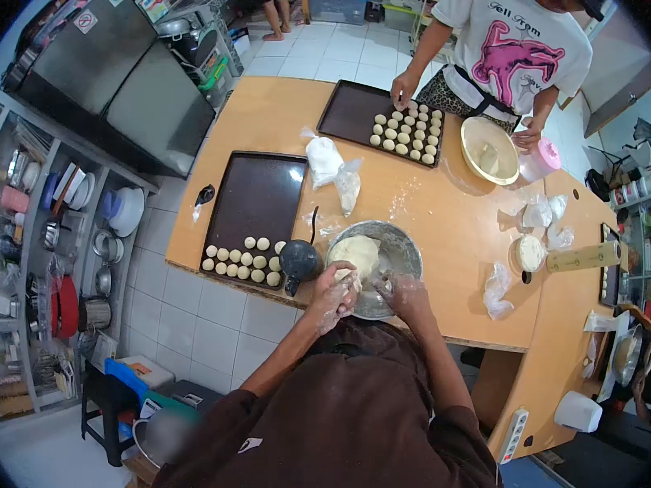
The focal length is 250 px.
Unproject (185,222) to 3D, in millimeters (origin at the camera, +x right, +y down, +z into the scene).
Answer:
(-422, -68, 671)

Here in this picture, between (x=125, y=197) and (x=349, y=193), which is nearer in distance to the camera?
(x=349, y=193)

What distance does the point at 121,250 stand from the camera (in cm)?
126.5

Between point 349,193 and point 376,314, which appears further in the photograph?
point 349,193

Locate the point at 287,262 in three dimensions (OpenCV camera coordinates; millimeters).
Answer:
(-80, 39, 519)

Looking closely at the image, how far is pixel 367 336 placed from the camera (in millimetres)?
458

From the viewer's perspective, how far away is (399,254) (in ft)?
1.948

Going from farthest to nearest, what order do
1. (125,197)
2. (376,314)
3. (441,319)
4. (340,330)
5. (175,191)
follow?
(175,191) → (125,197) → (441,319) → (376,314) → (340,330)

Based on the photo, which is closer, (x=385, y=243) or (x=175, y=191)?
(x=385, y=243)

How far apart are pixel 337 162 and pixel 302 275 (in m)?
0.322

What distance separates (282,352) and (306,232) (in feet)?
1.077

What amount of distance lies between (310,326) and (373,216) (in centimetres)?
35.5

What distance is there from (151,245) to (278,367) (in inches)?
59.99

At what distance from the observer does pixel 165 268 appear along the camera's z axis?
1402 millimetres

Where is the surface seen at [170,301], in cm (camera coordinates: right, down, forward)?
(-100.9, 36.4, 137.7)

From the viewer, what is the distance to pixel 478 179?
65.8 cm

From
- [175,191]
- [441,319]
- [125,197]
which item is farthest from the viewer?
[175,191]

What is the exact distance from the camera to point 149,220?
1.432 metres

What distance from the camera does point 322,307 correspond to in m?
0.416

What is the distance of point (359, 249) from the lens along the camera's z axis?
56.9cm

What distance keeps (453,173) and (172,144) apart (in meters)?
1.696

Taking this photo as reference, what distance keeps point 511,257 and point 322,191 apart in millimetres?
612

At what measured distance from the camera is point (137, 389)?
3.075 ft
